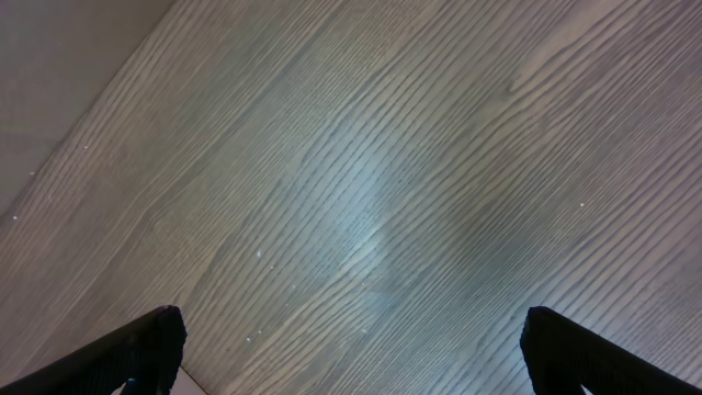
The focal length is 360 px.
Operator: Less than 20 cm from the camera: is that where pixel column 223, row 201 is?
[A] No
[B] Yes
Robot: [A] No
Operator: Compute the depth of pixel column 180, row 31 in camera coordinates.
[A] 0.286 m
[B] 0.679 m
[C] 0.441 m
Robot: [C] 0.441 m
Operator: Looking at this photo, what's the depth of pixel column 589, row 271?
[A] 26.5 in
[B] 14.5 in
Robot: [B] 14.5 in
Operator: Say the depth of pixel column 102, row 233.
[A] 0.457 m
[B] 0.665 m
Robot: [A] 0.457 m
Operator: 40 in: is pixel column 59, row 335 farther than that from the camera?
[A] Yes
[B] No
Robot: [B] No
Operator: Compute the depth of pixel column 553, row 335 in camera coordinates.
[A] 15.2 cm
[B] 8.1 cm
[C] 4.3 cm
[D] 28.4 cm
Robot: [B] 8.1 cm
